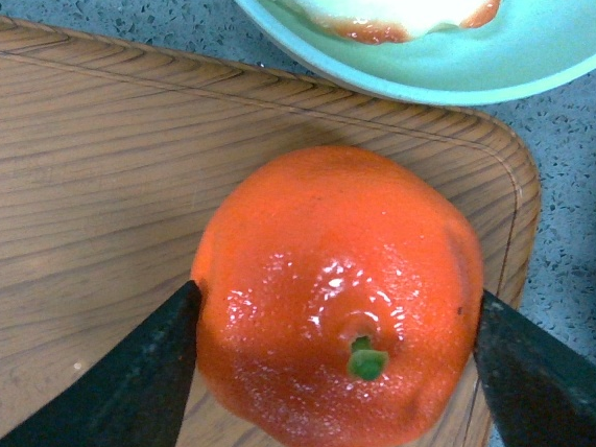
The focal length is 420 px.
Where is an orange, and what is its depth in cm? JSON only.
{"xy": [337, 273], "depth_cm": 8.0}
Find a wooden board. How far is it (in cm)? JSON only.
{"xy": [103, 147], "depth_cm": 13.0}
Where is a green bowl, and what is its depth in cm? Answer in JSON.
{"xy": [557, 25], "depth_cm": 11.4}
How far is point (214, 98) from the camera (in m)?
0.131
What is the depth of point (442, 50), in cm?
13.1
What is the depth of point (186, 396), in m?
0.089
